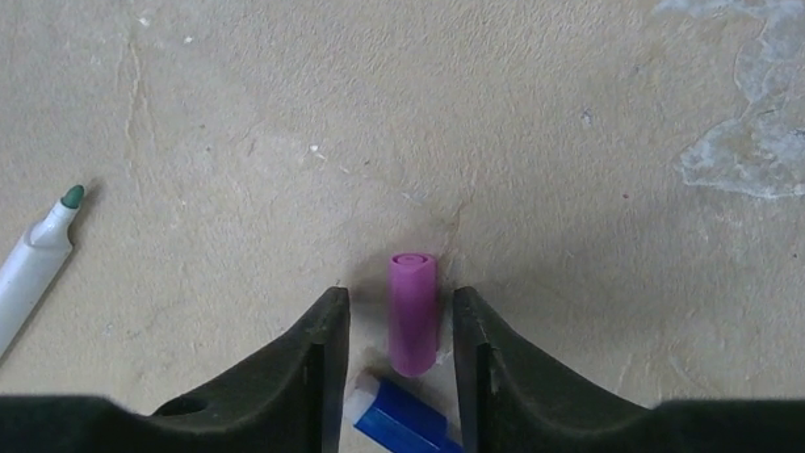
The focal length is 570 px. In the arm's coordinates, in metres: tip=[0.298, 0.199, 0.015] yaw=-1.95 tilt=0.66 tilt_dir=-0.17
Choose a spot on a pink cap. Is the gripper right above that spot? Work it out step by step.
Pink cap: at (414, 305)
Spot straight below the gripper: (401, 300)
Offset right in the image ~ 0.004 m
Offset up in the image ~ 0.001 m
Image right, in the arm's axes = (cos(yaw), sin(yaw)) = (cos(-1.95), sin(-1.95)) = (-0.370, -0.929)
Image up, in the arm's axes = (-sin(yaw), cos(yaw)) = (0.929, -0.370)
Move = offset right * image right + offset up * image up = 0.004 * (-0.370, -0.929) + 0.001 * (0.929, -0.370) = (-0.001, -0.004) m
Target = tip + move = (0.298, 0.199) + (-0.001, -0.004) = (0.297, 0.195) m
Distance to move = sqrt((-0.001)**2 + (-0.004)**2) = 0.004 m
Lined up (within 0.02 m)? 0.004 < 0.02, so yes
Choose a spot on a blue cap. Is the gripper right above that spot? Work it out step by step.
Blue cap: at (386, 412)
Spot straight below the gripper: (401, 300)
Offset right in the image ~ -0.003 m
Offset up in the image ~ -0.030 m
Image right, in the arm's axes = (cos(yaw), sin(yaw)) = (cos(-1.95), sin(-1.95)) = (-0.370, -0.929)
Image up, in the arm's axes = (-sin(yaw), cos(yaw)) = (0.929, -0.370)
Move = offset right * image right + offset up * image up = -0.003 * (-0.370, -0.929) + (-0.030) * (0.929, -0.370) = (-0.027, 0.014) m
Target = tip + move = (0.298, 0.199) + (-0.027, 0.014) = (0.271, 0.213) m
Distance to move = sqrt((-0.027)**2 + 0.014**2) = 0.030 m
Lined up (within 0.02 m)? 0.030 >= 0.02, so no
